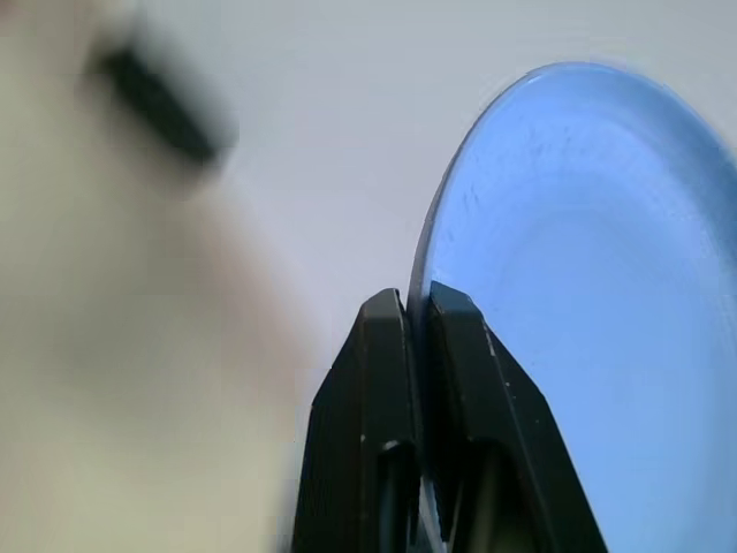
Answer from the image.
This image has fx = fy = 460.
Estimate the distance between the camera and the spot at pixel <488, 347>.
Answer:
3 inches
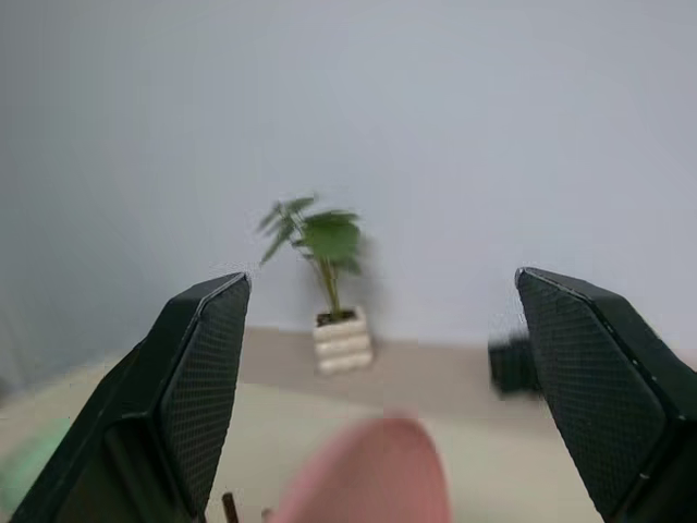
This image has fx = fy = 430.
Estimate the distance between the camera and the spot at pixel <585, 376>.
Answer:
3 inches
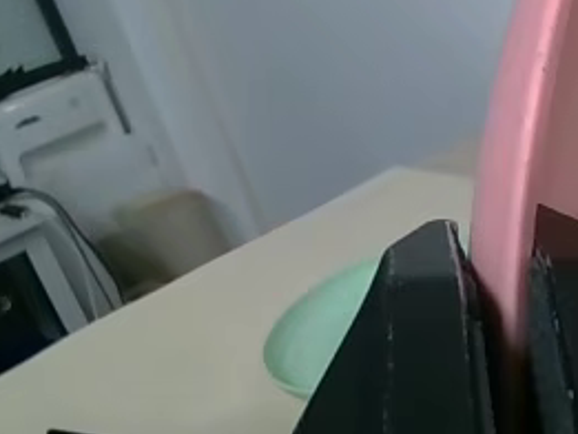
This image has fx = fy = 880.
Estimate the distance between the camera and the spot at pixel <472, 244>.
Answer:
3 inches
